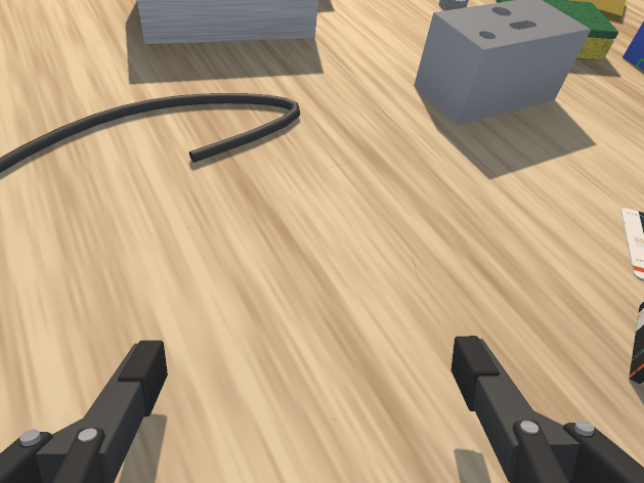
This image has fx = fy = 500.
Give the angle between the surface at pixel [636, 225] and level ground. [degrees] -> 0
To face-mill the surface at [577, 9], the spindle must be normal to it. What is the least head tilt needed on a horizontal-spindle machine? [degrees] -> 90
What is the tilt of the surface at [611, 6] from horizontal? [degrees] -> 0
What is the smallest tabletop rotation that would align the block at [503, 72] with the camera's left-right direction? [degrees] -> 28
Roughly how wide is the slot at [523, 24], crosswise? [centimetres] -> 0.9
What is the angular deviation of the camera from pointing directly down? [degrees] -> 42
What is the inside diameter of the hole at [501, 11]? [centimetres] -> 1.3
